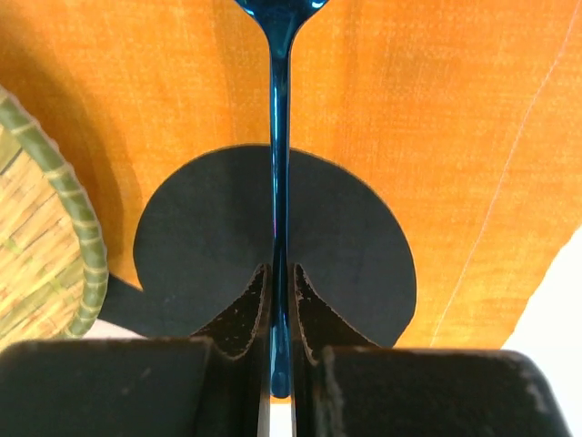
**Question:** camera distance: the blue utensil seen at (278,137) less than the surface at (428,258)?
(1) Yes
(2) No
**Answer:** (1) Yes

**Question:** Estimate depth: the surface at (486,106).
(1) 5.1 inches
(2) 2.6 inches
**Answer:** (1) 5.1 inches

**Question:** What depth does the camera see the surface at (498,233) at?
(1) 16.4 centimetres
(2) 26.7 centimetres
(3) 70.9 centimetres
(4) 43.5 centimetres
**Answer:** (1) 16.4 centimetres

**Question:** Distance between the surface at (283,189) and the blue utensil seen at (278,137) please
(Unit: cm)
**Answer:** 1.9 centimetres

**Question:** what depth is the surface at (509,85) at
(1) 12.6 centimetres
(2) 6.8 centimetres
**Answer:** (1) 12.6 centimetres

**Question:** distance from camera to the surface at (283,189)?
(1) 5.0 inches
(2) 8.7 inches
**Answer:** (1) 5.0 inches

